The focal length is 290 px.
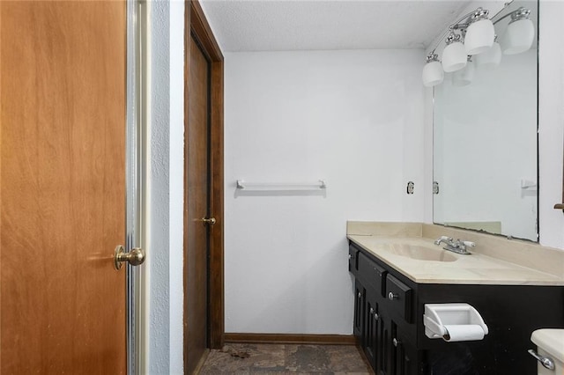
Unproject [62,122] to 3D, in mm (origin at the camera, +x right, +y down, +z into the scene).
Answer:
(-467, -138, 622)

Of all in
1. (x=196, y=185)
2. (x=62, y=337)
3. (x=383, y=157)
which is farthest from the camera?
(x=383, y=157)

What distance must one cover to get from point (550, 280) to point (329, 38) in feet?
6.00

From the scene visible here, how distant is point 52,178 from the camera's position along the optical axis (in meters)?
0.60

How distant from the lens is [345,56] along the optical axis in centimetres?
223

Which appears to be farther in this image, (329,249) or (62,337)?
(329,249)

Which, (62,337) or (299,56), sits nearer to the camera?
(62,337)

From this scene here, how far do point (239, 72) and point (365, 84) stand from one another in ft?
3.18

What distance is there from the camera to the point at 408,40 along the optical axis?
2.08 m

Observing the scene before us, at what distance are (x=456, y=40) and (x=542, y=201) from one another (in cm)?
98

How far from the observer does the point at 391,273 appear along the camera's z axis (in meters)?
1.36

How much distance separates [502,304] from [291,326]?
1.51 m

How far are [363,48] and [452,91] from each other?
732mm

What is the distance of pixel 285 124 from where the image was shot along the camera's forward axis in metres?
2.25

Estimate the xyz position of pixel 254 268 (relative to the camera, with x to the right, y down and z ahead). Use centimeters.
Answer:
(-21, 63, 225)

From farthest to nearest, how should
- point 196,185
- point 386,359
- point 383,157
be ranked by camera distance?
point 383,157
point 196,185
point 386,359

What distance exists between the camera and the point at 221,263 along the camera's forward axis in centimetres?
218

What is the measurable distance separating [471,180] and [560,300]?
0.77 metres

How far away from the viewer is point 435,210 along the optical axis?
207cm

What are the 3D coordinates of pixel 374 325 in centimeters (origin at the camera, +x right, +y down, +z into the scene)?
(54, 80, 170)

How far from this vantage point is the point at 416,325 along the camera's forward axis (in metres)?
1.11

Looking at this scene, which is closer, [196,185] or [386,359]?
[386,359]

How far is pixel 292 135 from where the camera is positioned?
2.25 m
